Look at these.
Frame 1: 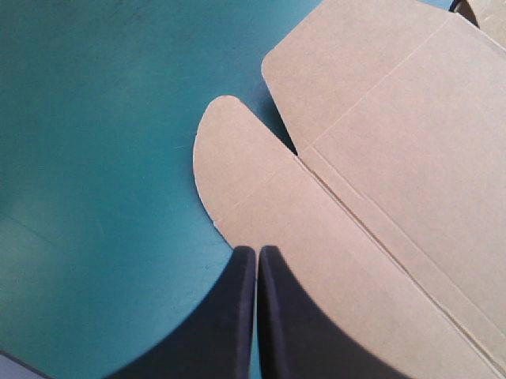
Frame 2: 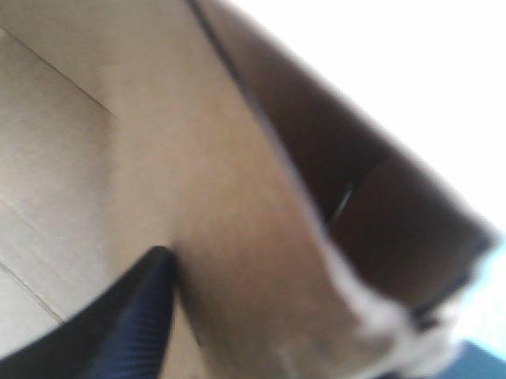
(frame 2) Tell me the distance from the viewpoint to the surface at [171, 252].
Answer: about 4.6in
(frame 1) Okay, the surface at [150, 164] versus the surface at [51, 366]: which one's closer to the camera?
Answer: the surface at [51, 366]
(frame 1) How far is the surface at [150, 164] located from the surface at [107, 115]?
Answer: about 2.9in
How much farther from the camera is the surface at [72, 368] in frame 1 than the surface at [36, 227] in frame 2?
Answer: 3.3in
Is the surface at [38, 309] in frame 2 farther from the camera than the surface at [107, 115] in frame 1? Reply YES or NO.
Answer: NO
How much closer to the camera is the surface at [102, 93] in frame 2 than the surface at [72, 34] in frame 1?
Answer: 7.3in
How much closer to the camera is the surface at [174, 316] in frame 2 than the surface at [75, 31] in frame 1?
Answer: 12.5in
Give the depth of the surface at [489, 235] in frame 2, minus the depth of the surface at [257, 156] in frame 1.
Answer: -4.1in
